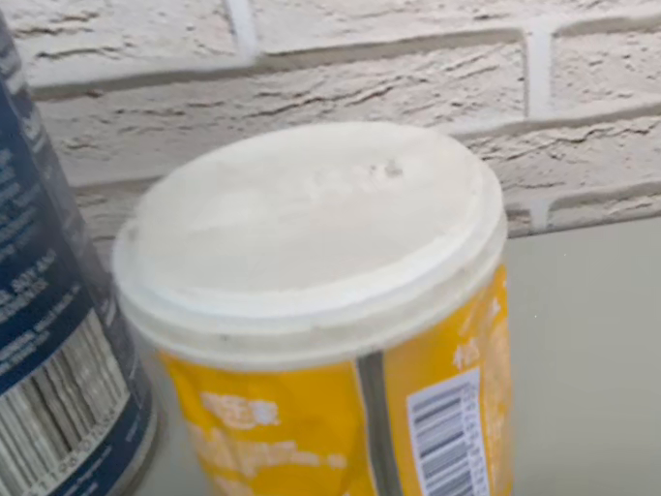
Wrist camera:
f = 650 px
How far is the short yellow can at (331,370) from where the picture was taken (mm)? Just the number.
99
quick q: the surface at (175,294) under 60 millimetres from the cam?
no
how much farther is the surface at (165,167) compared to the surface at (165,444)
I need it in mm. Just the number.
169
